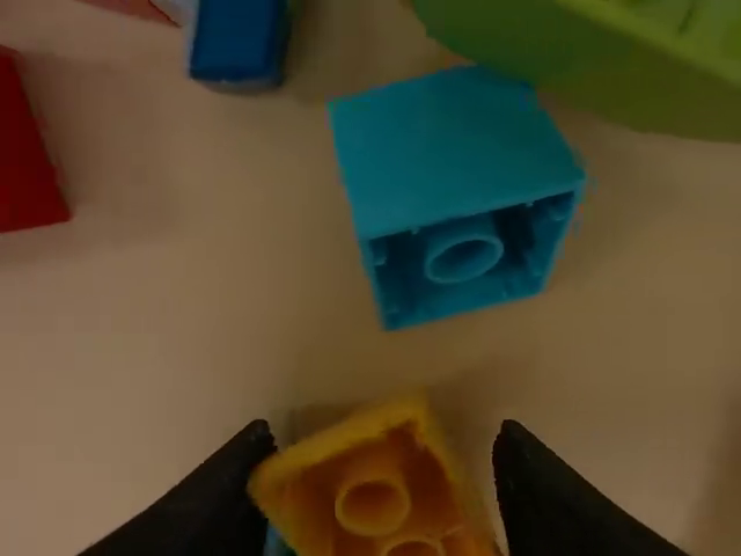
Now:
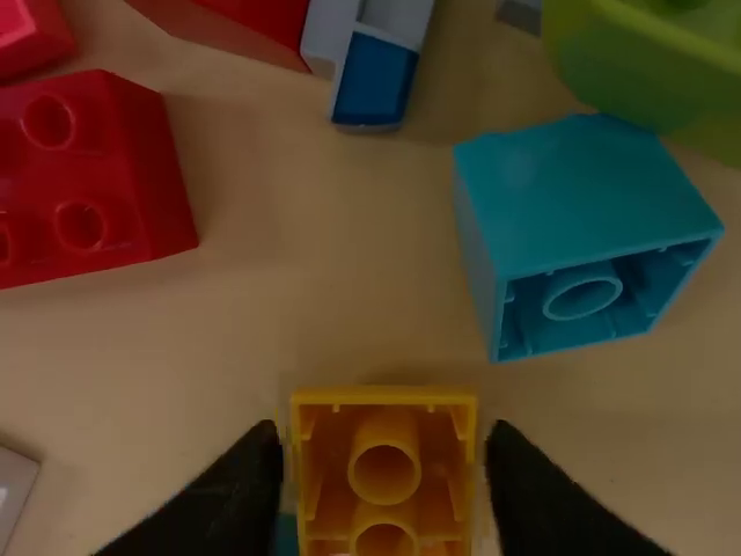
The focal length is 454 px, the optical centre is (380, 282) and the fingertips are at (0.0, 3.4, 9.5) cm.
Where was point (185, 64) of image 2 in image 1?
[32, 16]
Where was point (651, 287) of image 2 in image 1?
[536, 245]
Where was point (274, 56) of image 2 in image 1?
[126, 4]
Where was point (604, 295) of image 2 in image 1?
[488, 256]
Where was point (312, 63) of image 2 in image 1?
[167, 10]
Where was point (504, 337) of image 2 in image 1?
[390, 302]
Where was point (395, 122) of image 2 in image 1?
[264, 76]
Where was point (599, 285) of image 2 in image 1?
[479, 245]
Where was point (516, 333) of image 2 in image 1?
[409, 299]
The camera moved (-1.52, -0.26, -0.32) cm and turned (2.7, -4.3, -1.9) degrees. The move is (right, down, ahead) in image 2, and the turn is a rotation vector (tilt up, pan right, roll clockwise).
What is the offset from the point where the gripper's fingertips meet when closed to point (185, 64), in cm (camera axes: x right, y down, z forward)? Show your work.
Match in image 1: (32, 16)
Lens distortion: small
Corrected for the turn = (32, 16) rotated by (-2.7, 4.3, 1.9) degrees = (99, 47)
Disparity in x = 99 − 185 = -86 px
Pixels from centre = 99 − 380 = -281 px
Depth = (focal length × move right − pixels from centre × move ahead) ÷ disparity = (454 × (-1.52) − (-281) × (-0.32)) ÷ (-86) = (-690.08 − 89.92) ÷ (-86) = -780 ÷ (-86) = 9.1 cm
Right of the camera = (x − centre x) × depth ÷ focal length = (185 − 380) × 9.1 ÷ 454 = -3.9 cm
Down from the camera = (y − centre y) × depth ÷ focal length = (64 − 282) × 9.1 ÷ 454 = -4.4 cm
Offset = (right, down, depth) − fingertips = (-3.9, -4.4, 9.1) − (0.0, 3.4, 9.5) = (-3.9, -7.8, -0.4) cm
Would the fingertips close on that exact spot? no
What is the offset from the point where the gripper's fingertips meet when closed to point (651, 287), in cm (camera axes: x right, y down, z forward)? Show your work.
Match in image 1: (536, 245)
Lens distortion: small
Corrected for the turn = (536, 245) rotated by (-2.7, 4.3, 1.9) degrees = (576, 272)
Disparity in x = 576 − 651 = -75 px
Pixels from centre = 576 − 380 = 196 px
Depth = (focal length × move right − pixels from centre × move ahead) ÷ disparity = (454 × (-1.52) − 196 × (-0.32)) ÷ (-75) = (-690.08 − (-62.72)) ÷ (-75) = -627.36 ÷ (-75) = 8.4 cm
Right of the camera = (x − centre x) × depth ÷ focal length = (651 − 380) × 8.4 ÷ 454 = 5.0 cm
Down from the camera = (y − centre y) × depth ÷ focal length = (287 − 282) × 8.4 ÷ 454 = 0.1 cm
Offset = (right, down, depth) − fingertips = (5.0, 0.1, 8.4) − (0.0, 3.4, 9.5) = (5.0, -3.3, -1.1) cm
Would the fingertips close on that exact spot? no
